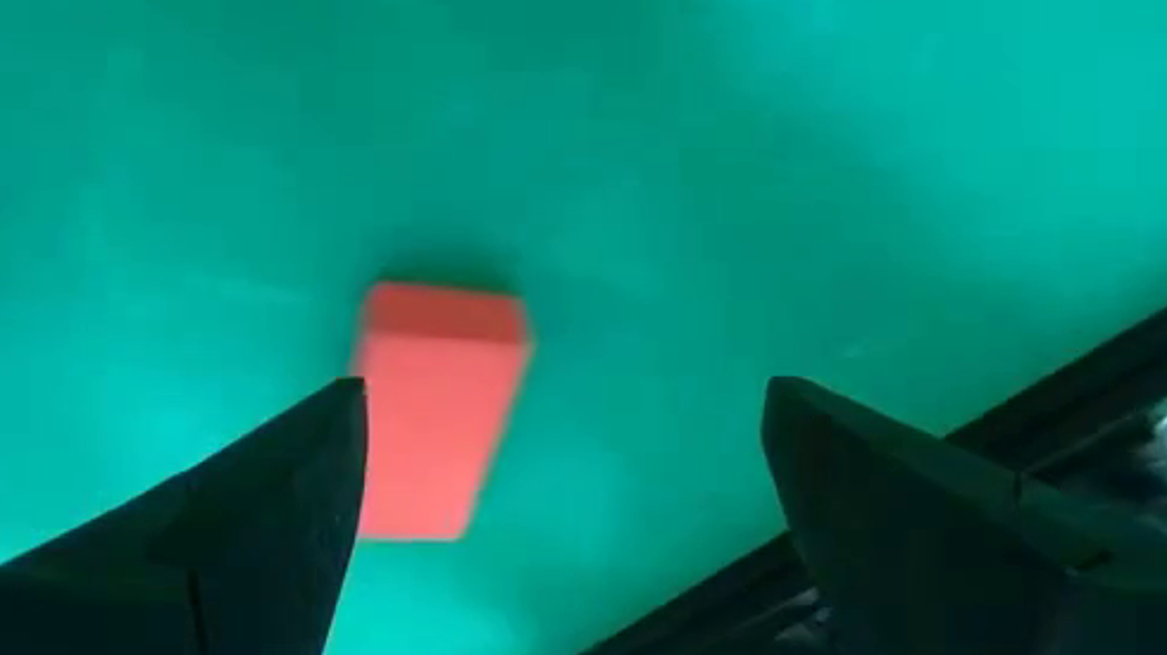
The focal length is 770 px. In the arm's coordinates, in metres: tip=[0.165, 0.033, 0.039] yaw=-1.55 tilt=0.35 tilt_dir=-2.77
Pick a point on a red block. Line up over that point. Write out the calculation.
Red block: pixel (444, 356)
Where the gripper would land: (524, 238)
Gap right in the image ≈ -0.016 m
Gap up in the image ≈ -0.015 m
Image right, in the arm's axes = (cos(yaw), sin(yaw)) = (cos(-1.55), sin(-1.55)) = (0.021, -1.000)
Image up, in the arm's axes = (-sin(yaw), cos(yaw)) = (1.000, 0.021)
Move = gap right × image right + gap up × image up = -0.016 × (0.021, -1.000) + (-0.015) × (1.000, 0.021) = (-0.015, 0.016) m
Target = tip + move = (0.165, 0.033) + (-0.015, 0.016) = (0.150, 0.049) m
Length of the move = √((-0.015)² + 0.016²) = 0.022 m
Already lined up (within 0.02 m)? 0.022 ≥ 0.02, so no
